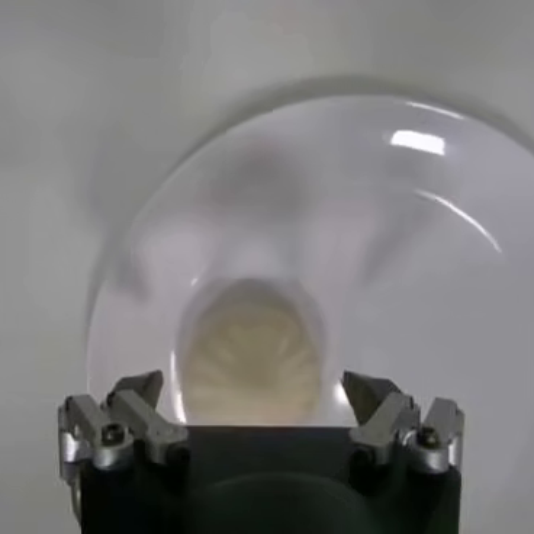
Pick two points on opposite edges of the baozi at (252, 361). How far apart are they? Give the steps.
Real size ≈ 8.3 cm
Opposite edges: (182, 361), (318, 361)
Apparent size = 318 - 182 = 136 px
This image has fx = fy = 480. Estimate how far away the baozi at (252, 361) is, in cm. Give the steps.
Depth = focal length * real size / apparent size = 480 * 8.3 / 136 = 29.3 cm
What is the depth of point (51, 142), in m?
0.300
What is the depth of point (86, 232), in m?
0.299
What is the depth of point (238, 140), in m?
0.275
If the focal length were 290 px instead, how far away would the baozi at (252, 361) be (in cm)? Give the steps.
Depth = focal length * real size / apparent size = 290 * 8.3 / 136 = 17.7 cm
